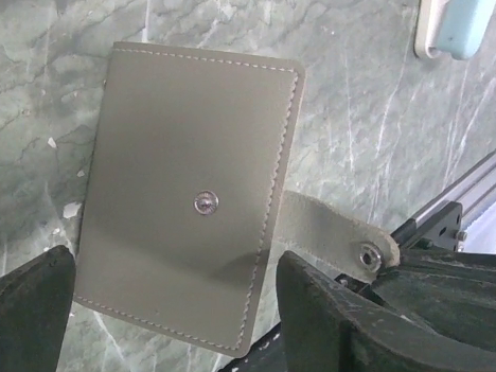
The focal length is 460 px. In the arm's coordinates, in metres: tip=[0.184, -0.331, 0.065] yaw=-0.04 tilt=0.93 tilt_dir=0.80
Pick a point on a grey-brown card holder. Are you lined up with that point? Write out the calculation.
Grey-brown card holder: pixel (201, 106)
Going straight down, the gripper lands at: (111, 228)
Error right in the image ≈ 0.024 m
Error up in the image ≈ 0.046 m
Image right, in the arm's axes = (cos(yaw), sin(yaw)) = (cos(-0.04), sin(-0.04)) = (0.999, -0.040)
Image up, in the arm's axes = (-sin(yaw), cos(yaw)) = (0.040, 0.999)
Move = error right × image right + error up × image up = 0.024 × (0.999, -0.040) + 0.046 × (0.040, 0.999) = (0.026, 0.045) m
New position = tip + move = (0.184, -0.331) + (0.026, 0.045) = (0.210, -0.286) m
Distance to move = √(0.026² + 0.045²) = 0.052 m
Lined up (within 0.02 m)? 0.052 ≥ 0.02, so no
